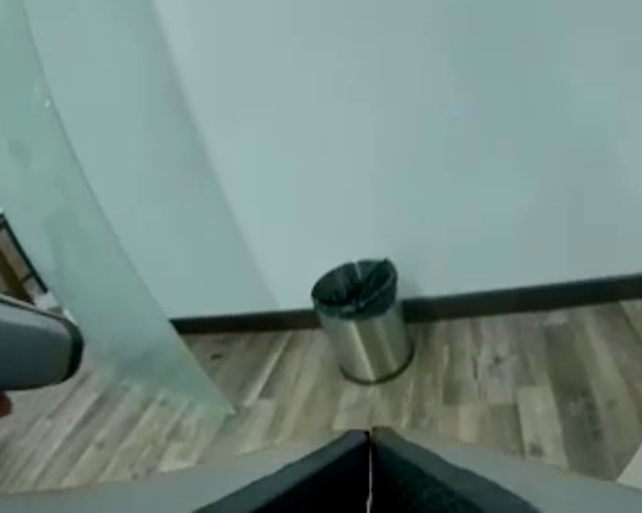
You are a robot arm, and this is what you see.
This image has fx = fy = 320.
pixel (110,63) camera range (centimetres) ... 98.6
direct distance pixel (110,63)–pixel (617,172) (centimetres) ... 163.1
pixel (164,172) minus pixel (589,460) depth (centimetres) ... 65.1
camera range to pixel (570,136) (centimetres) ... 64.9
pixel (570,136) ↔ pixel (529,406) distance (centimetres) ... 70.2
pixel (501,295)–pixel (164,172) distance (centimetres) ... 122.9
pixel (501,295) camera range (centimetres) ... 92.1
pixel (617,172) depth value (centimetres) ... 63.4
